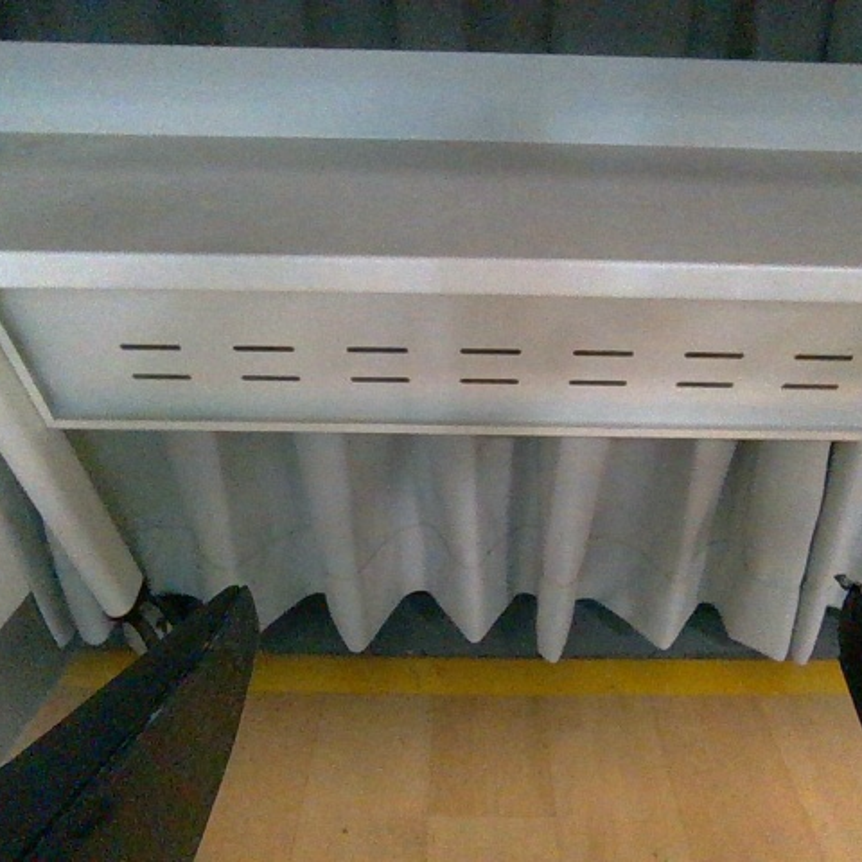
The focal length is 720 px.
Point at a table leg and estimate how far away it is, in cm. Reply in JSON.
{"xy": [36, 467], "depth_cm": 56.9}
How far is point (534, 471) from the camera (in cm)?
75.0
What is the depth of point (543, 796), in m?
0.685
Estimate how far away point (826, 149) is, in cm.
58.8
